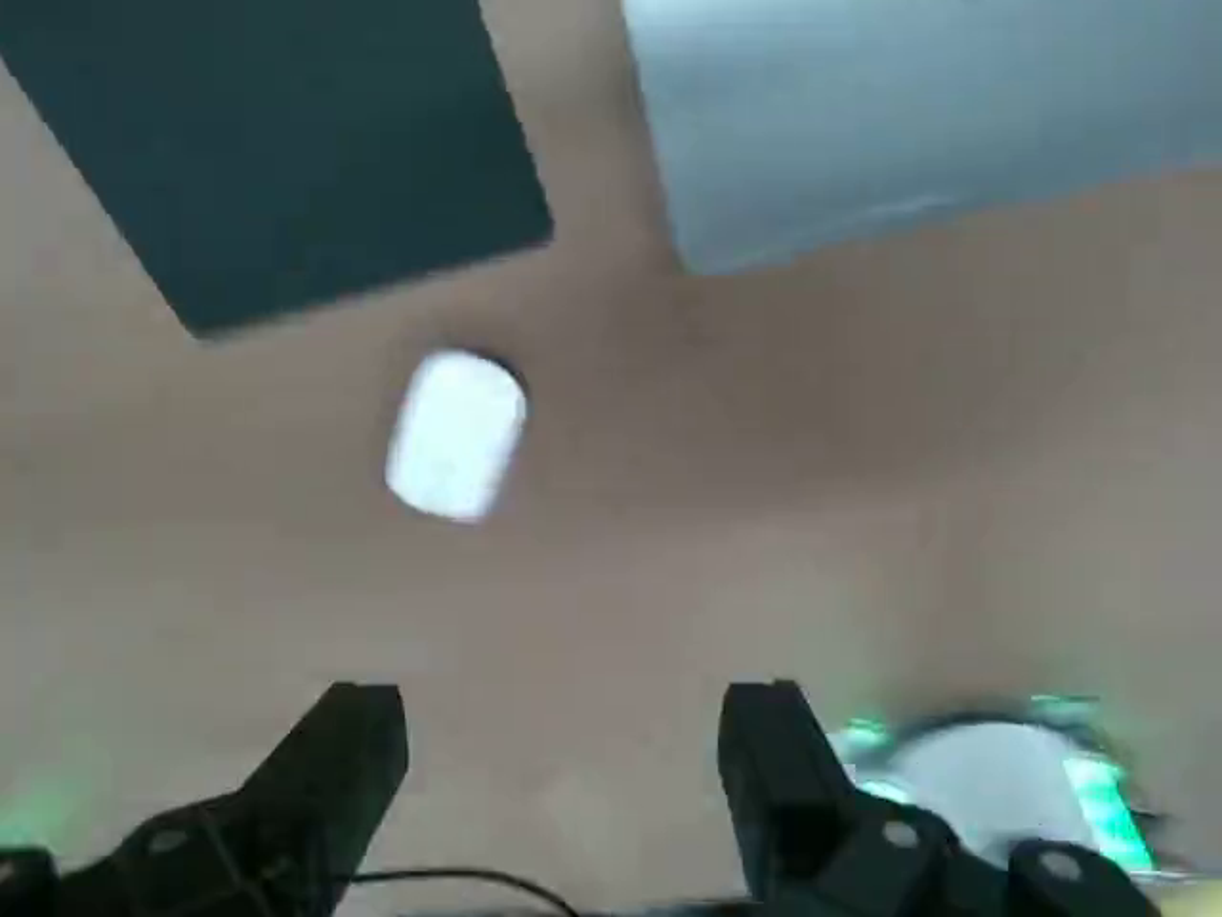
The real width of the white oval mouse at (461,421) is roughly 6 cm.
